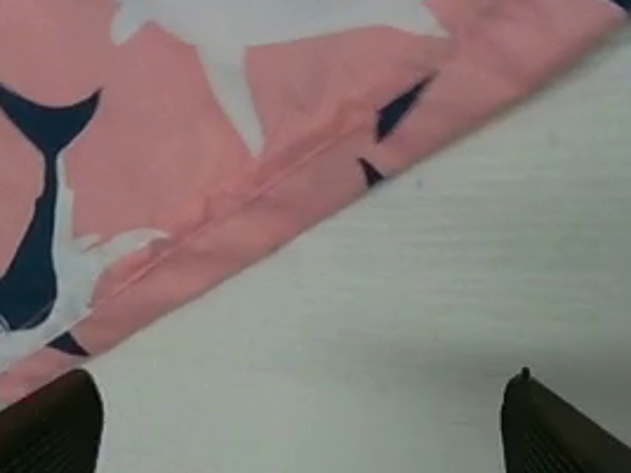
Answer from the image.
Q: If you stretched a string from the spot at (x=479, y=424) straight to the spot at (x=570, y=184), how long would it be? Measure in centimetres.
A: 7.4
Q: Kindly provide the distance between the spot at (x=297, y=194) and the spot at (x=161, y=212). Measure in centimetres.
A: 4.5
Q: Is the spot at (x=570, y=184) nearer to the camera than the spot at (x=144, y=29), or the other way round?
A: spot at (x=570, y=184)
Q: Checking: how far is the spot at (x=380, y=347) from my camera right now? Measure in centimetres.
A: 26.6
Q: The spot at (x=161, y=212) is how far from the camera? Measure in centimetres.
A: 28.0
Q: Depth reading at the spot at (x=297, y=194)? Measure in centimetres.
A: 26.3
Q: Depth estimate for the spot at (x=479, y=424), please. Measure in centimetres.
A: 26.0
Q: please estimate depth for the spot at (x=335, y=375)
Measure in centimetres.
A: 27.5
